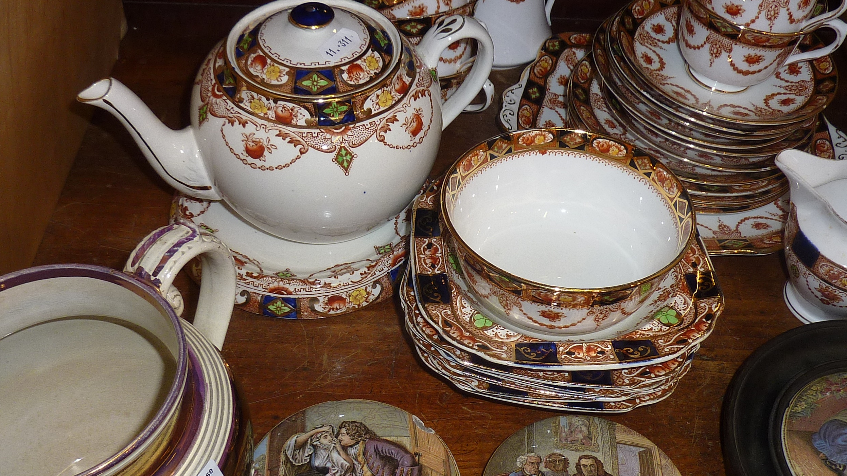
the teapot stand z-depth:
67cm.
straight-line distance the open sugar bowl located at (564, 230) to the teapot stand located at (303, 264):
16cm.
the white ceramic teapot located at (308, 119) camera depth:
58cm.
dist the white ceramic teapot located at (308, 119) to pixel (513, 233):
14cm.
the open sugar bowl distance from lens:
66cm.
camera range to pixel (743, 433):
61cm.
distance between pixel (633, 446) and pixel (743, 433):
6cm.
pixel (633, 446) depth value:
62cm.
